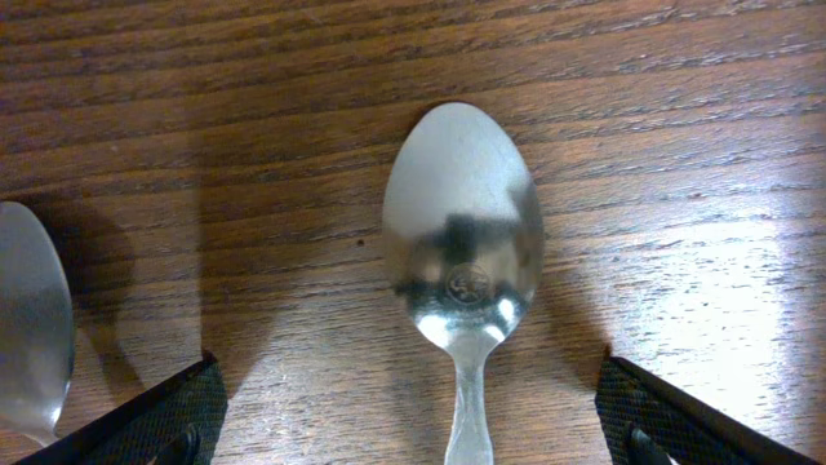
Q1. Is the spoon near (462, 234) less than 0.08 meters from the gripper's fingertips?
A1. Yes.

